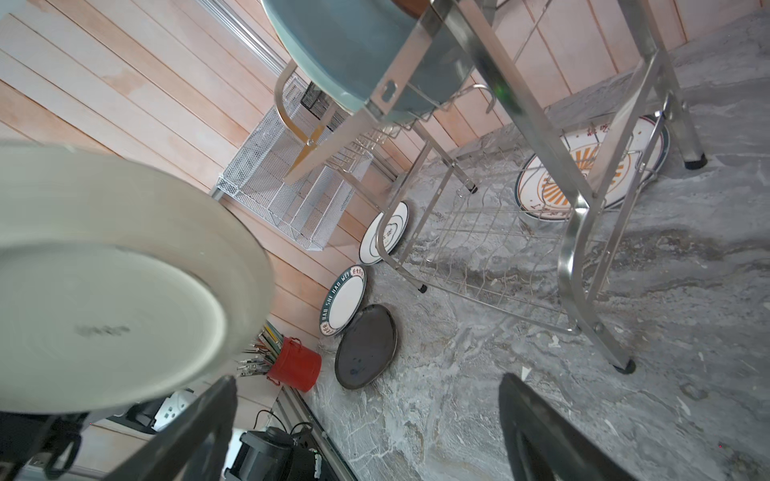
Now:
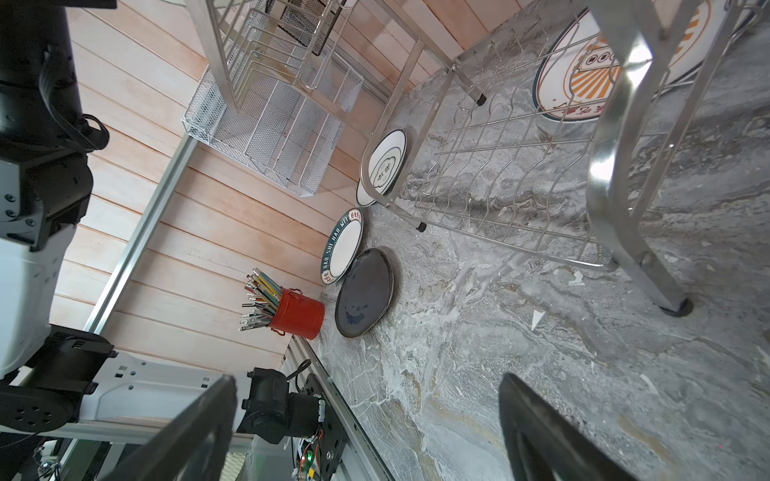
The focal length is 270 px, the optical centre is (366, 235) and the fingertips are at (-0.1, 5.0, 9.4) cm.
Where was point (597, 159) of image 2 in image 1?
[564, 260]
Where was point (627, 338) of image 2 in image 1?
[593, 391]
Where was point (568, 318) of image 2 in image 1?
[550, 373]
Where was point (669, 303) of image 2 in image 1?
[619, 362]
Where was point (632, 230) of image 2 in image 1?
[588, 307]
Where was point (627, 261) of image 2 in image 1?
[587, 328]
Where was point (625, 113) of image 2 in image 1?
[578, 232]
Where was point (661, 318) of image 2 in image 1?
[616, 374]
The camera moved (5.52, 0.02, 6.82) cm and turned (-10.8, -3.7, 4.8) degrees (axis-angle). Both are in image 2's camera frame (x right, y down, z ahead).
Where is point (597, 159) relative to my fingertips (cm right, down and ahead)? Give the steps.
Match in image 1: (564, 260)
Lens distortion: small, but non-square pixels can throw off triangulation
Estimated depth ≈ 12.7 cm
Right of the camera ≈ 11.0 cm
Down from the camera ≈ -3.4 cm
From the fingertips = (right, down, depth) − fingertips = (11.0, -3.4, 12.7) − (-0.1, 5.0, 9.4) = (11.1, -8.4, 3.3) cm
Would the fingertips close on that exact spot? no
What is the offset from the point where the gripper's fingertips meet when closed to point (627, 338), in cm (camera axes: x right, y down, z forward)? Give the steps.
Match in image 1: (593, 391)
Lens distortion: small, but non-square pixels can throw off triangulation
Estimated depth ≈ 20.1 cm
Right of the camera ≈ 19.5 cm
Down from the camera ≈ 7.2 cm
From the fingertips = (right, down, depth) − fingertips = (19.5, 7.2, 20.1) − (-0.1, 5.0, 9.4) = (19.6, 2.2, 10.7) cm
Would the fingertips close on that exact spot? no
